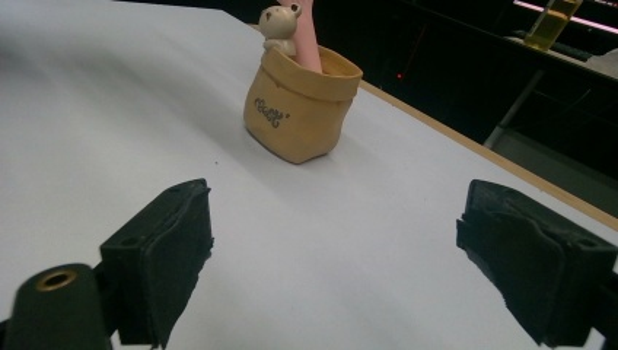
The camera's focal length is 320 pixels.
What's the range from the camera to the point at 605,146? (in m) Just the number. 1.327
What's the range from the camera to the point at 449,143? (in m) Just the number. 0.383
What's the range from the camera to the point at 50,234? (in m) Just the number. 0.152
What's the range from the camera to the point at 180,95? (in m) Just the number. 0.297
What's the range from the camera to the point at 191,168? (in m) Just the number. 0.218
